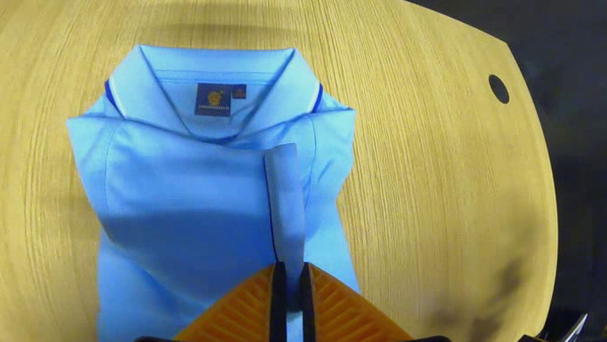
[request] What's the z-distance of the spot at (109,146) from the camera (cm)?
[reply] roughly 16.5 centimetres
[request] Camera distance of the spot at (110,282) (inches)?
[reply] roughly 6.1 inches
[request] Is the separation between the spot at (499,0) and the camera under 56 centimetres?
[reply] yes
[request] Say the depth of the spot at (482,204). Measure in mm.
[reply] roughly 298 millimetres
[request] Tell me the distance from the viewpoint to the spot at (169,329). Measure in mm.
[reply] roughly 157 millimetres
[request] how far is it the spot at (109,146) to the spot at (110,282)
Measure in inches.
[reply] roughly 4.4 inches
